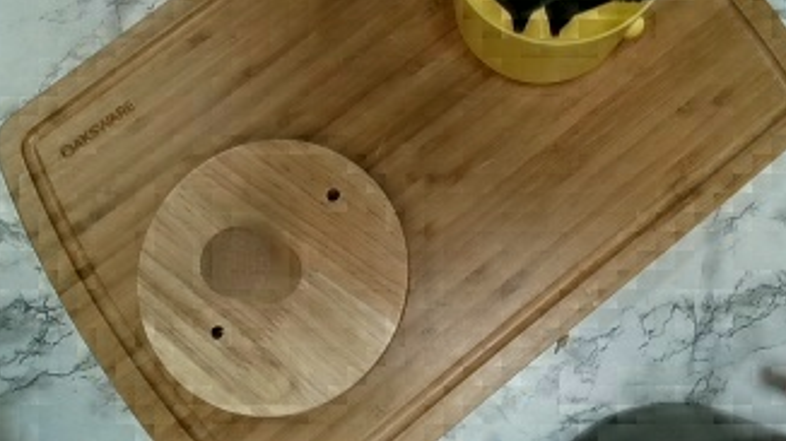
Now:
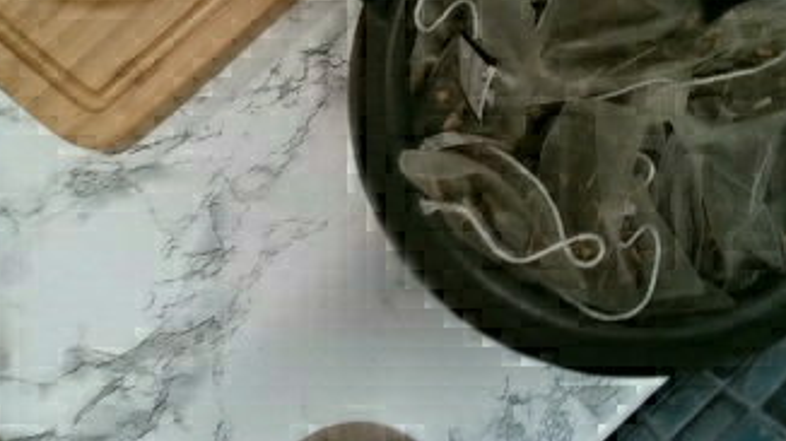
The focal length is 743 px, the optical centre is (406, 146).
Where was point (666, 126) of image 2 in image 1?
out of view
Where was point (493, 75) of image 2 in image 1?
out of view
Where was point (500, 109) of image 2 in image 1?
out of view
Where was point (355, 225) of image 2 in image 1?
out of view
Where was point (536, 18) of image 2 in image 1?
out of view
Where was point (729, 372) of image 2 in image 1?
out of view
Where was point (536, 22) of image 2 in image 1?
out of view
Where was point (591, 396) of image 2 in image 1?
out of view
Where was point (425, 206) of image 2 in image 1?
out of view
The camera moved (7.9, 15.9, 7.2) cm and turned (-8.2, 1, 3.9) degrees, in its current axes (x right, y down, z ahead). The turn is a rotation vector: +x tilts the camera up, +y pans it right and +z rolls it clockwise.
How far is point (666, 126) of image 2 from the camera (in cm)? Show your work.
Match in image 1: out of view, so can't triangulate
Depth ~ 20.4 cm
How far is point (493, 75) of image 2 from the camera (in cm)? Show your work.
Match in image 1: out of view, so can't triangulate
Depth ~ 19.0 cm
